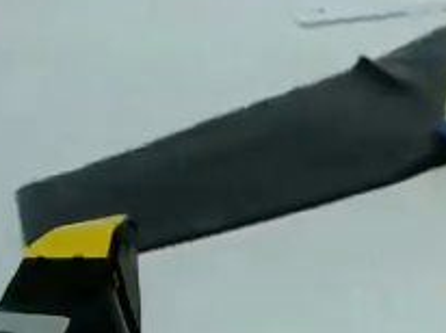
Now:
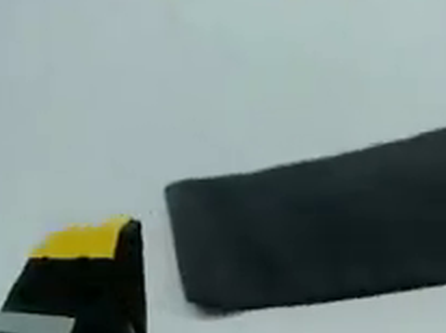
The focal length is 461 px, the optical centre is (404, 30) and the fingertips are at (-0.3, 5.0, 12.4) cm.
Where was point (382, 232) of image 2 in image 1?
[165, 202]
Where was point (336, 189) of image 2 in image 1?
[133, 174]
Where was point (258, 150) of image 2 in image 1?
[80, 152]
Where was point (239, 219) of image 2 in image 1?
[58, 209]
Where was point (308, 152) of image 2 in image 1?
[117, 149]
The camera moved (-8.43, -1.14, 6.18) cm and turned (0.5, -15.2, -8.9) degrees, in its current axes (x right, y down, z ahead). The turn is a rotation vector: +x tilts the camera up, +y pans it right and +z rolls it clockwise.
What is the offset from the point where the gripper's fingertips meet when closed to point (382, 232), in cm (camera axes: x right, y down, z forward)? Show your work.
Same point in image 1: (165, 202)
Lens distortion: too large to triangulate
Estimated depth ≈ 21.8 cm
Right of the camera ≈ -1.1 cm
Down from the camera ≈ 10.3 cm
Offset = (right, down, depth) − fingertips = (-1.1, 10.3, 21.8) − (-0.3, 5.0, 12.4) = (-0.8, 5.3, 9.4) cm
If I closed now, would that point be between the fingertips? no
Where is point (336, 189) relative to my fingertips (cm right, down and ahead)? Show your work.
Same point in image 1: (133, 174)
Lens distortion: too large to triangulate
Estimated depth ≈ 24.3 cm
Right of the camera ≈ -3.7 cm
Down from the camera ≈ 8.8 cm
Offset = (right, down, depth) − fingertips = (-3.7, 8.8, 24.3) − (-0.3, 5.0, 12.4) = (-3.4, 3.8, 11.9) cm
If I closed now, would that point be between the fingertips? no
